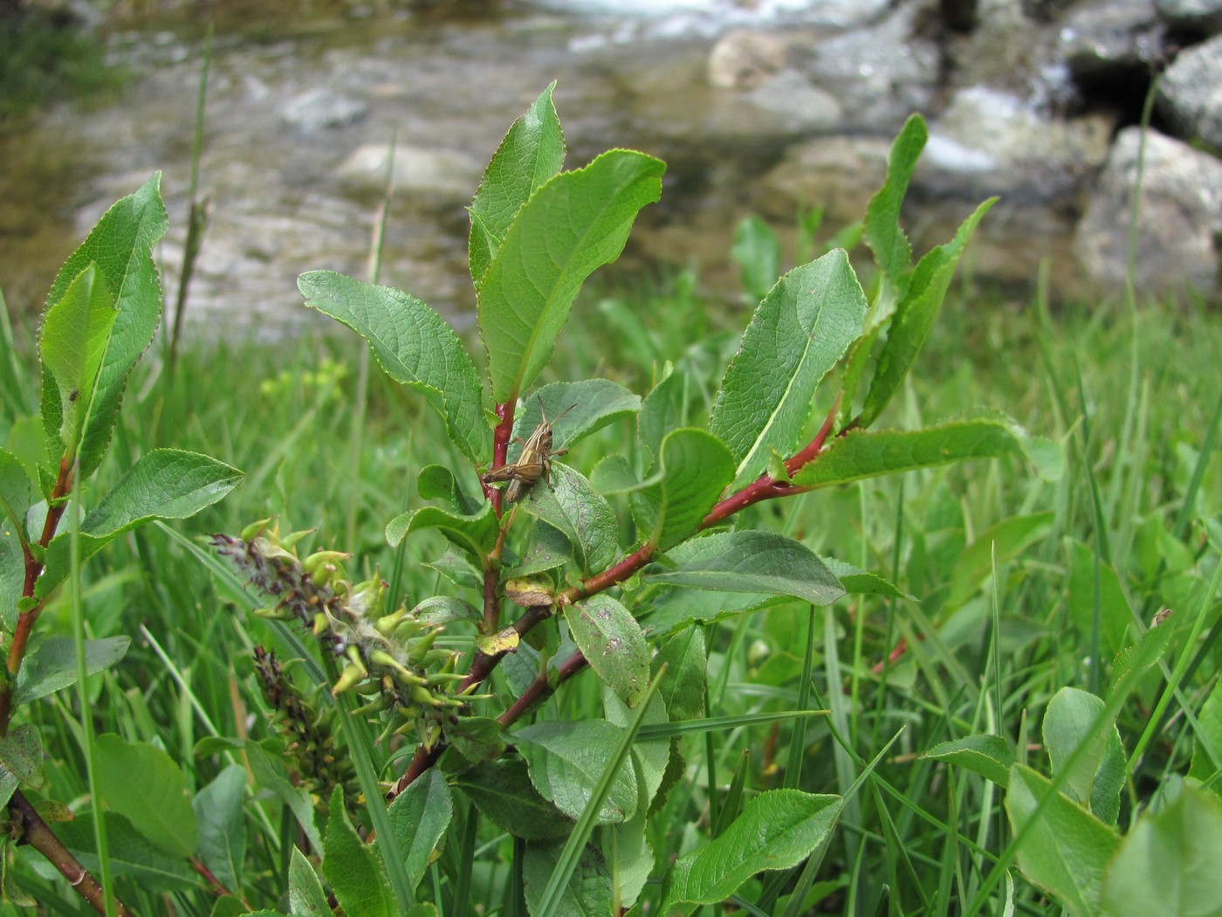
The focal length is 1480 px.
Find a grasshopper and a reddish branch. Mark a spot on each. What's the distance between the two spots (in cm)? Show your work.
Grasshopper: pixel (529, 460), depth ~ 24.3 cm
Reddish branch: pixel (595, 582), depth ~ 25.2 cm
Offset across the image ~ 2.3 cm
Depth offset = 25.2 - 24.3 = 0.9 cm
Straight-line distance = sqrt(offset across the image**2 + depth offset**2) = sqrt(2.3**2 + 0.9**2) = 2.5 cm
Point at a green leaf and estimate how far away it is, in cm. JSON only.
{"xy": [126, 295], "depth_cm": 26.8}
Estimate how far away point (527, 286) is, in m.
0.242
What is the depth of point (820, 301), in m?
0.263
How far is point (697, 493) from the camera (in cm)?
23.4
